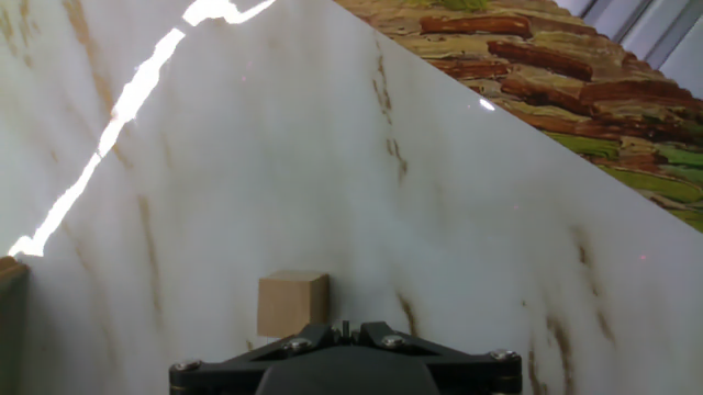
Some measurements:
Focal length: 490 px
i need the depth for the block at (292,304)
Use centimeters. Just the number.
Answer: 25.9
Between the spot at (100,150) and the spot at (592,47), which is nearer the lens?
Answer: spot at (592,47)
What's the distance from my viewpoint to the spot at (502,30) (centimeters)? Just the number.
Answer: 27.2
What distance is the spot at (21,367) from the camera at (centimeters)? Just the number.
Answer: 33.4
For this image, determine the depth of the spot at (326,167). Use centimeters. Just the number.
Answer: 29.2
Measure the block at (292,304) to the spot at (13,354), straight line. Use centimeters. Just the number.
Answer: 21.9
